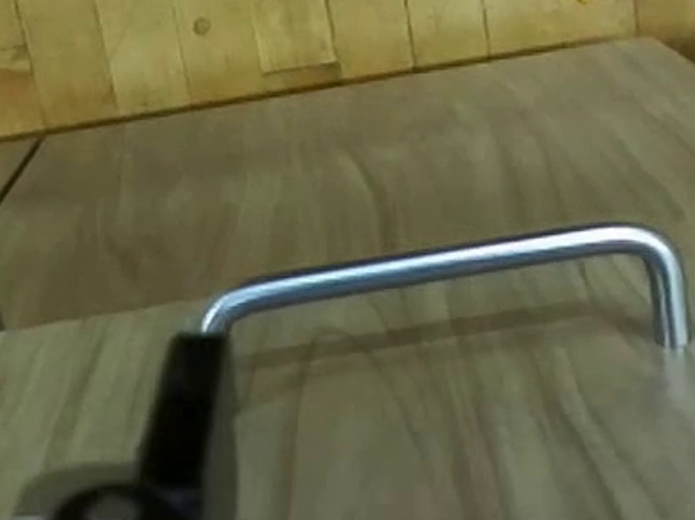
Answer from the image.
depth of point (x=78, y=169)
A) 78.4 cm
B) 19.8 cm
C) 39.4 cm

A

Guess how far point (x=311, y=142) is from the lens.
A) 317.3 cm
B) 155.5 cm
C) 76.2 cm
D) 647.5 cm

C

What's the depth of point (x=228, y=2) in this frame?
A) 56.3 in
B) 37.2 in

B

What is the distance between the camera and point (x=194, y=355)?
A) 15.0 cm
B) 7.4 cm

A

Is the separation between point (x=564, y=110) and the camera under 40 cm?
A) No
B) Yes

A

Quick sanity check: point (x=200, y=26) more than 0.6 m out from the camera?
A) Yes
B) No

A

